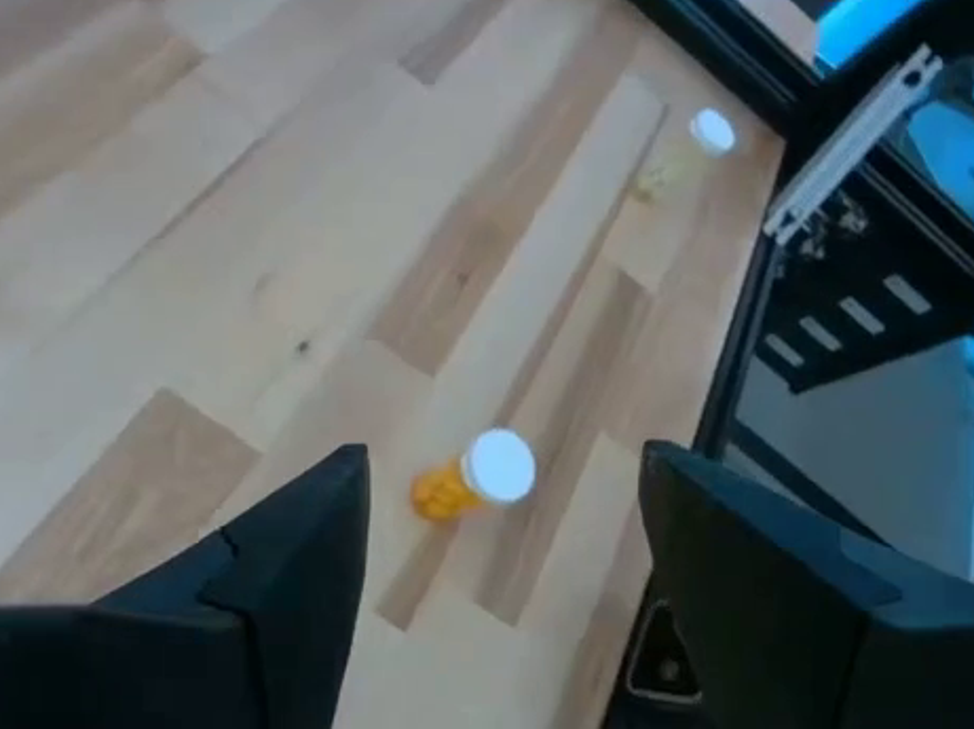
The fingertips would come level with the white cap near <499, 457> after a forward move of 4.8 inches.
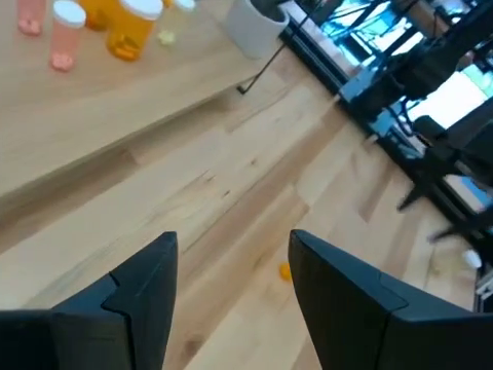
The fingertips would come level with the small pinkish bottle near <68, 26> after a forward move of 8.4 inches.
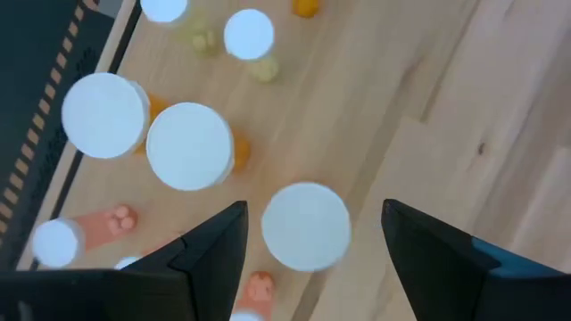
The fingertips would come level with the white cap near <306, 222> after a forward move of 1.2 inches.
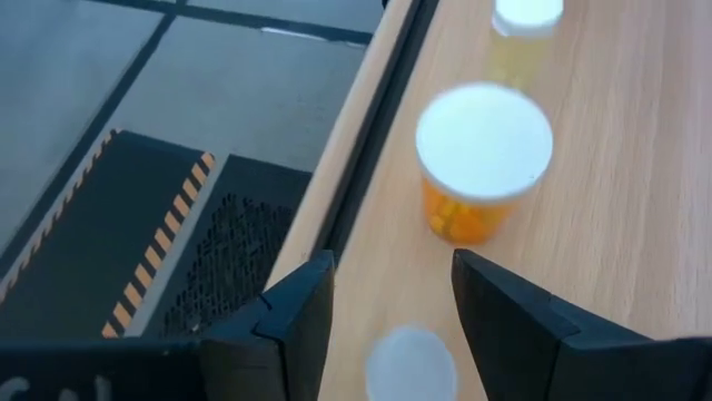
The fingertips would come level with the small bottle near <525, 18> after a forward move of 2.5 inches.
